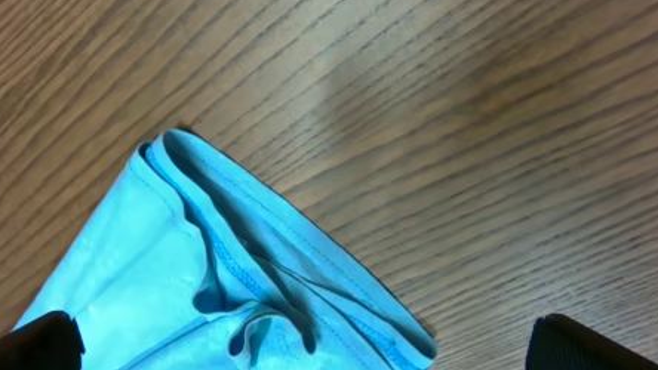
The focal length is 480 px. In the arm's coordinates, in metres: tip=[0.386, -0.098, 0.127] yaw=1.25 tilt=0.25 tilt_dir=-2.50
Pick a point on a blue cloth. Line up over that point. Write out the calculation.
Blue cloth: at (251, 335)
Going straight down, the gripper lands at: (365, 158)
Error right in the image ≈ -0.053 m
Error up in the image ≈ -0.092 m
Image right, in the arm's axes = (cos(yaw), sin(yaw)) = (cos(1.25), sin(1.25)) = (0.315, 0.949)
Image up, in the arm's axes = (-sin(yaw), cos(yaw)) = (-0.949, 0.315)
Move = error right × image right + error up × image up = -0.053 × (0.315, 0.949) + (-0.092) × (-0.949, 0.315) = (0.071, -0.079) m
New position = tip + move = (0.386, -0.098) + (0.071, -0.079) = (0.457, -0.177) m
Distance to move = √(0.071² + (-0.079)²) = 0.106 m
Lined up before the move (within 0.02 m)? 0.106 ≥ 0.02, so no
